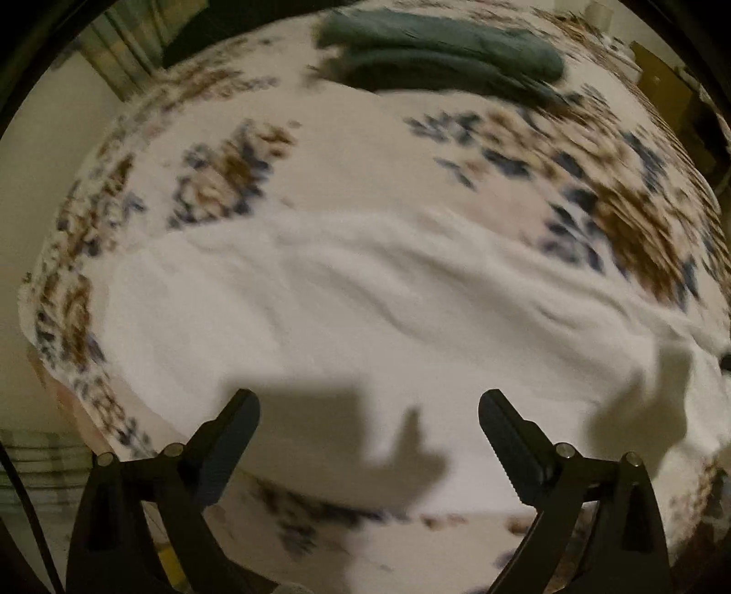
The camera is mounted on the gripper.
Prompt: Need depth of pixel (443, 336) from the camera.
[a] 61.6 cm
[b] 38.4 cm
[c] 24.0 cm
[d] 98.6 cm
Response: c

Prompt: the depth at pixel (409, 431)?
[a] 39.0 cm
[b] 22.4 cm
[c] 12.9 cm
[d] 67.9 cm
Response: b

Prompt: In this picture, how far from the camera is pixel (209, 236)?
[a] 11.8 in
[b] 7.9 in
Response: a

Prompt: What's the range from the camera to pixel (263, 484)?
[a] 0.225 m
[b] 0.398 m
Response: a

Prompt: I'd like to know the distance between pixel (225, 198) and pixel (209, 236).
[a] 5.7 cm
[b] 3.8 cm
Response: a

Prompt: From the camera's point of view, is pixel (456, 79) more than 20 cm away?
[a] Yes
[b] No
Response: a

